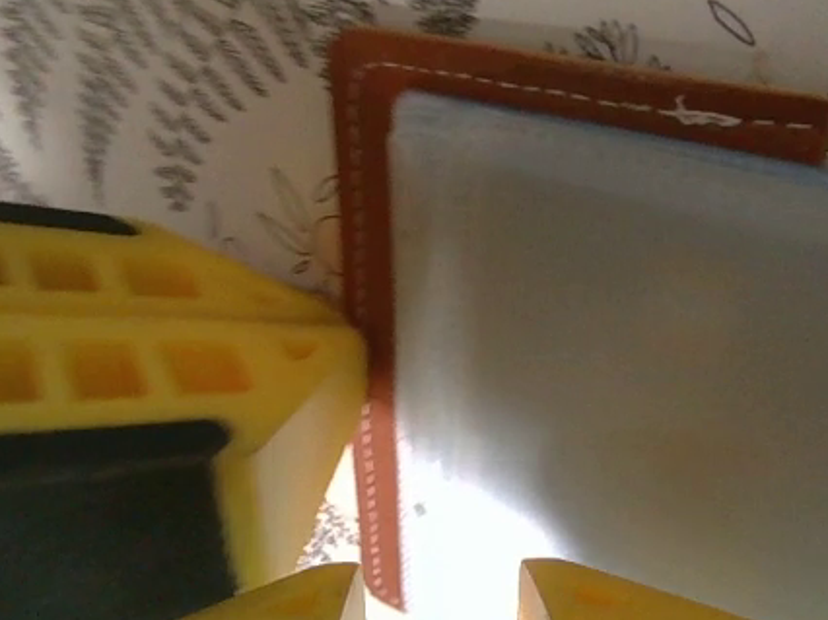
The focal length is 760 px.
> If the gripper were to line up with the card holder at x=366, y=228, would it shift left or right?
left
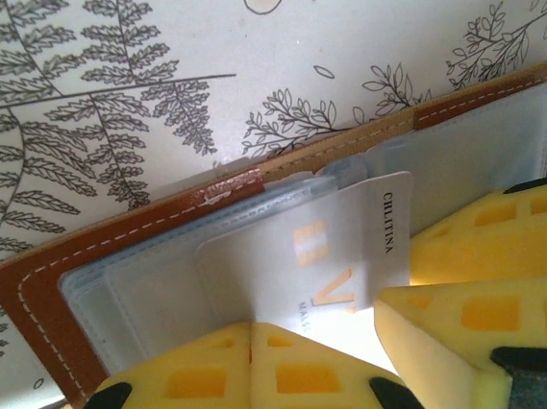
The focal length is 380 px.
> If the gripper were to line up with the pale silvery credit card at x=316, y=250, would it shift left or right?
right
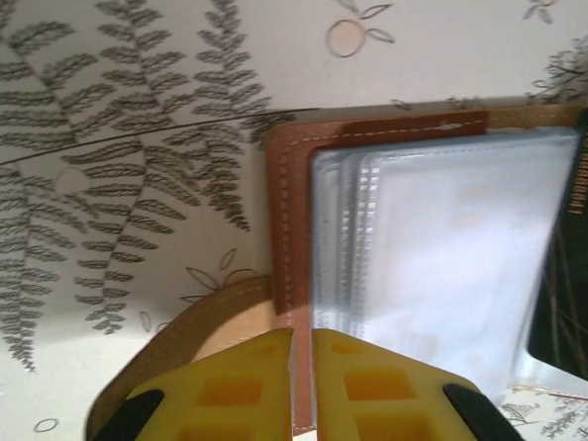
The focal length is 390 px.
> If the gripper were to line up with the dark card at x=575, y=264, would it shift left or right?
right
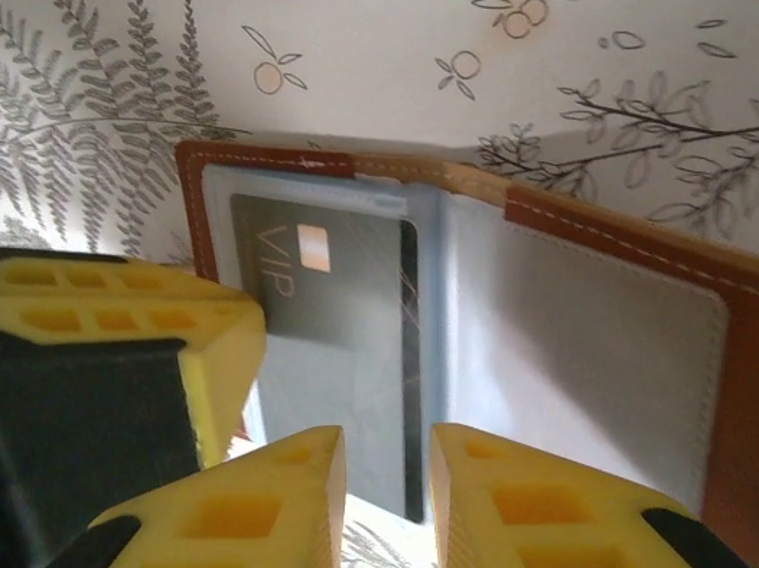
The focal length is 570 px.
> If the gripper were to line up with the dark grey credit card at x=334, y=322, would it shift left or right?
left
